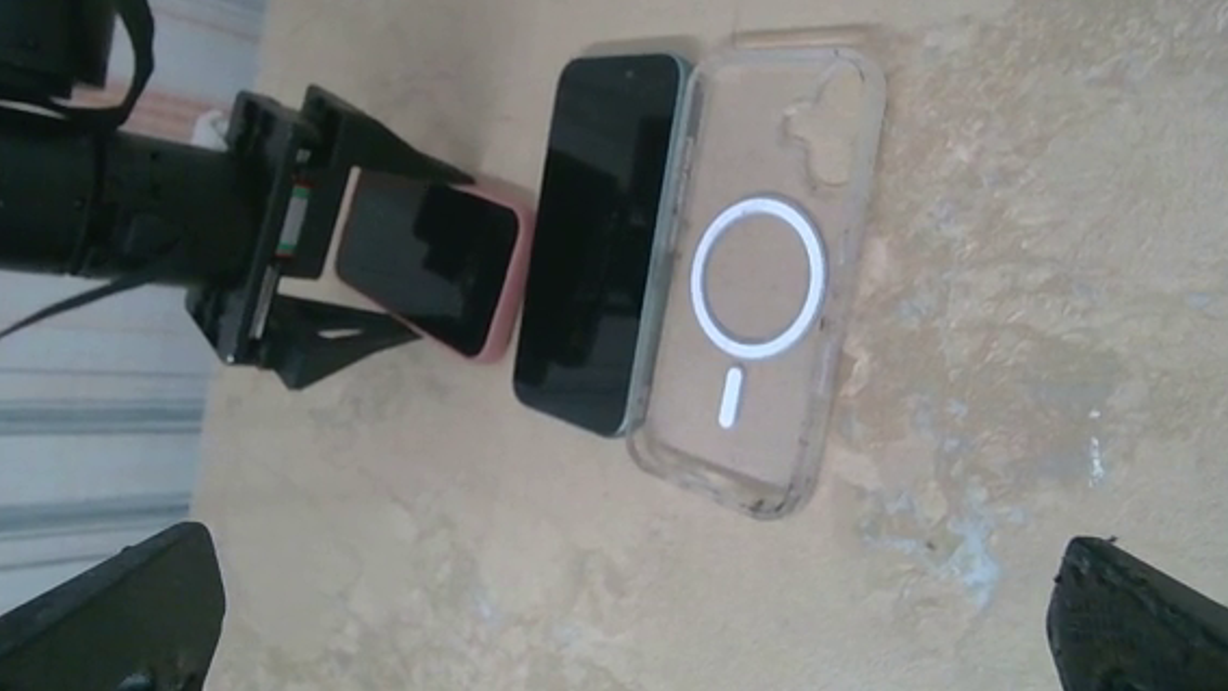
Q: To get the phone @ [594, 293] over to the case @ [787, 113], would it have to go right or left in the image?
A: Right.
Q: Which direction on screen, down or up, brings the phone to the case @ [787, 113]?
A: Up.
